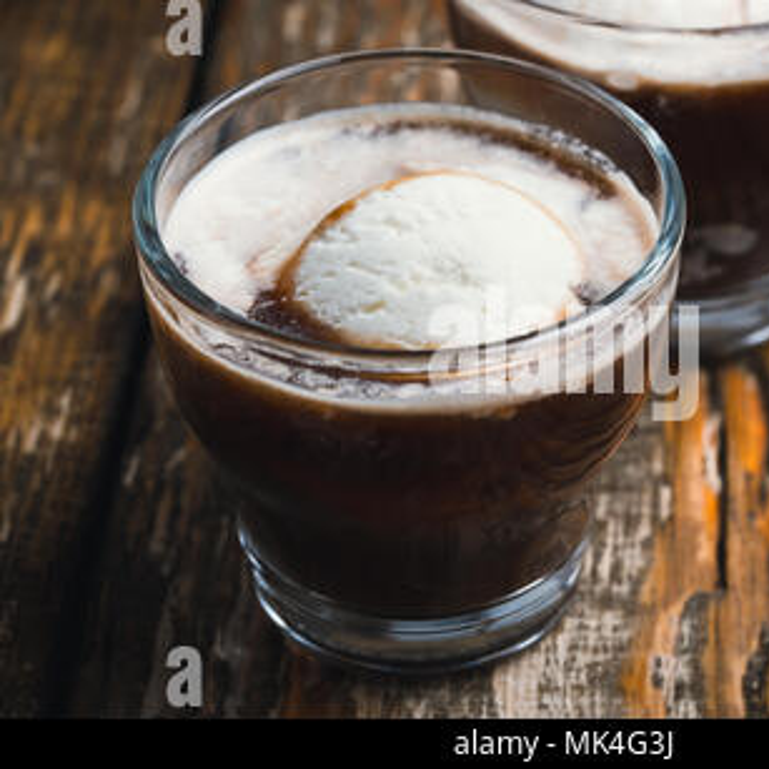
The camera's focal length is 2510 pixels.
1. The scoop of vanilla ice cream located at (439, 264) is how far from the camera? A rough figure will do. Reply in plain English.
Maybe 385 mm.
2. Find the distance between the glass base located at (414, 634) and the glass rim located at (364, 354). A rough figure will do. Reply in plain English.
Around 74 mm, point to point.
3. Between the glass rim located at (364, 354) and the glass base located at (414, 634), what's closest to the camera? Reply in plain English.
It looks like the glass rim is nearer.
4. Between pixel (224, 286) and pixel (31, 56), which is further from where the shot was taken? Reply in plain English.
That's pixel (31, 56).
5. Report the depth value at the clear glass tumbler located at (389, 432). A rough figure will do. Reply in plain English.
372 mm, roughly.
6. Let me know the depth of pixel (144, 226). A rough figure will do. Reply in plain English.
The depth is 385 mm.
